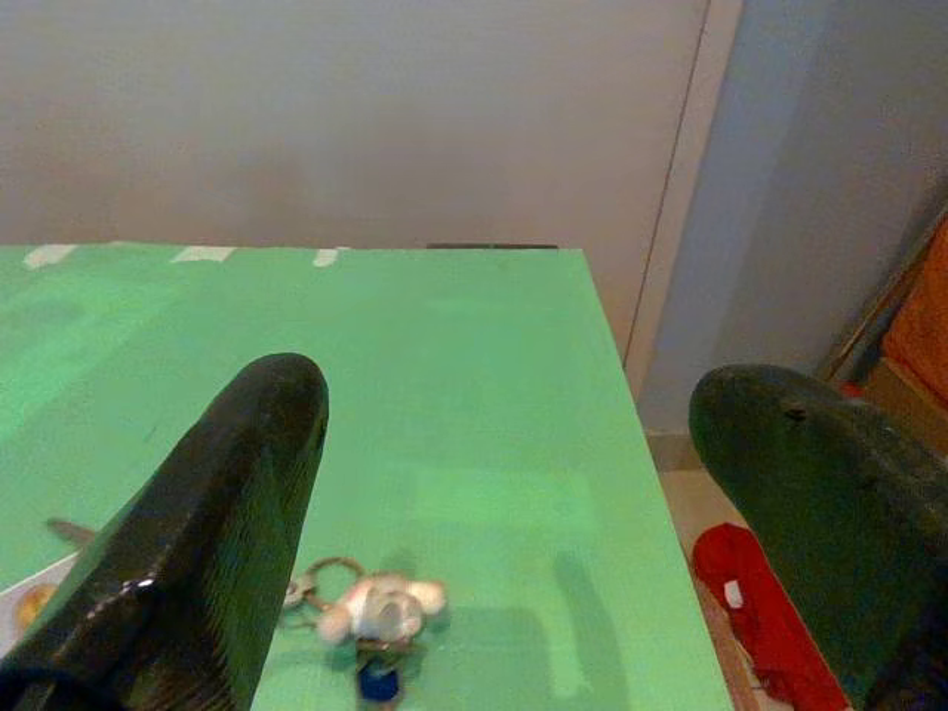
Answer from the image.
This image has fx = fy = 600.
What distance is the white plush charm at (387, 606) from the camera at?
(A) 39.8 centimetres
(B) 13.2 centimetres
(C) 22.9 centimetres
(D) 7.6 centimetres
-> (C)
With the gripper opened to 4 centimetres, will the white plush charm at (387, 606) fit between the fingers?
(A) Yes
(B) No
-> (A)
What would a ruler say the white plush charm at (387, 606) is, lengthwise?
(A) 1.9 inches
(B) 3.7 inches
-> (A)
